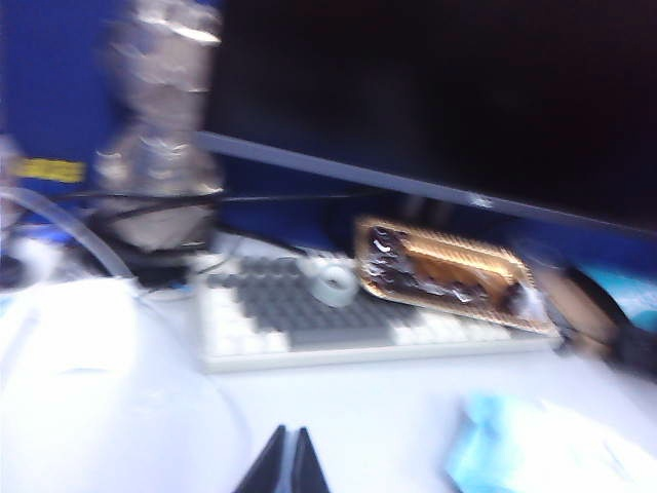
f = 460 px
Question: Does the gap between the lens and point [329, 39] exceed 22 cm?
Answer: yes

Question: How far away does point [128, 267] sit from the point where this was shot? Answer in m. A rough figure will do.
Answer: 0.49 m, roughly.

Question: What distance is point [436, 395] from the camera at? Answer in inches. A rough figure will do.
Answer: About 19 in from the camera.

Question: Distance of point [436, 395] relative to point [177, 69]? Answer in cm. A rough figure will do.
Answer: Roughly 41 cm in a straight line.

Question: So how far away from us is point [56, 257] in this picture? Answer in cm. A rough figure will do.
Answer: I'd estimate 46 cm.

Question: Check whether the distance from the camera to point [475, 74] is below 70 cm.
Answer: yes

